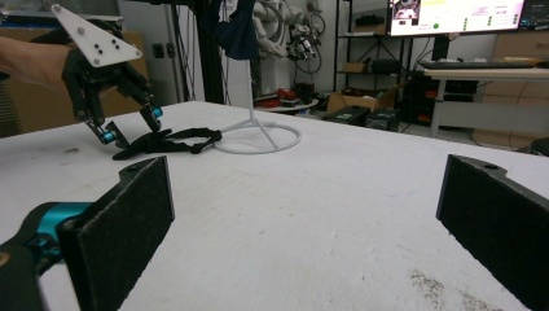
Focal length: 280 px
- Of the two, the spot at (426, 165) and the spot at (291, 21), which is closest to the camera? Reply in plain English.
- The spot at (426, 165) is nearer.
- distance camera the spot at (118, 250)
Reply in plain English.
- Depth: 64mm.
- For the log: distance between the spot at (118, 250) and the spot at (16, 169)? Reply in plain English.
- Somewhere around 407mm.
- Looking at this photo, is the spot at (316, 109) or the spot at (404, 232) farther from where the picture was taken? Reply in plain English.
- The more distant is the spot at (316, 109).
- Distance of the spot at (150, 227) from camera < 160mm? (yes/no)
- Yes
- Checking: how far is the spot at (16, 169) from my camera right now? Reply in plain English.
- Close to 351mm.
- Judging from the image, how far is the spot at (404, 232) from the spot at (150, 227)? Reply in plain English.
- ~192mm
